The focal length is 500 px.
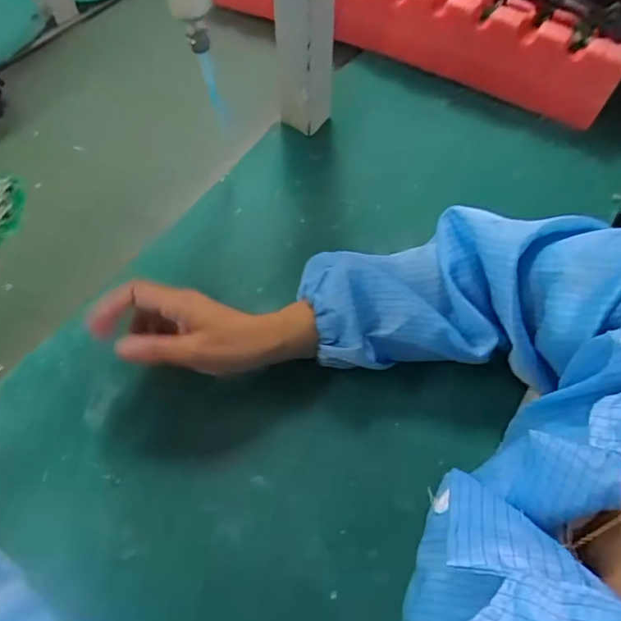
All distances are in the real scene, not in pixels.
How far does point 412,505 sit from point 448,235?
7.66 inches

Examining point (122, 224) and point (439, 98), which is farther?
point (439, 98)

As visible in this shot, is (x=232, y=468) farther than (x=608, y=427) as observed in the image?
Yes

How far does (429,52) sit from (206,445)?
0.509 m

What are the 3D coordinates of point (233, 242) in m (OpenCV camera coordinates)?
(-0.075, -0.066, 0.482)

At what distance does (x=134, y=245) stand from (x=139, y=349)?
197 millimetres

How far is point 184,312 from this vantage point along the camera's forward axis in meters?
0.348

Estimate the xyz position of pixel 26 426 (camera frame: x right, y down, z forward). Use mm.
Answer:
(-215, 88, 372)

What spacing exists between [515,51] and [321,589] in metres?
0.558

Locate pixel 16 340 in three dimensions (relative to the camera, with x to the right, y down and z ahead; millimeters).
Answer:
(-348, 35, 581)

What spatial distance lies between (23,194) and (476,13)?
523 mm

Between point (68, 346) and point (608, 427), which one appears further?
point (68, 346)

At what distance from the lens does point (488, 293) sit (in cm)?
35.6

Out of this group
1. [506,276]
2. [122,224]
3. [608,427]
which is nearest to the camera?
[608,427]

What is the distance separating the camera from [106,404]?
0.389 meters

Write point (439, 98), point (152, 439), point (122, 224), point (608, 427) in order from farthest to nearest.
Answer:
point (439, 98) > point (122, 224) > point (152, 439) > point (608, 427)

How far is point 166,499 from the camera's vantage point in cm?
35.3

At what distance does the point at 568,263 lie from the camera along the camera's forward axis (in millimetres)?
321

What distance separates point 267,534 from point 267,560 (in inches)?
0.62

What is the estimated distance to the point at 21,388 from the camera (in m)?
0.392

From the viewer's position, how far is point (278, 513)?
348 mm

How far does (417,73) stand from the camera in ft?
1.995

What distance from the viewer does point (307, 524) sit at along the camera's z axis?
1.131ft
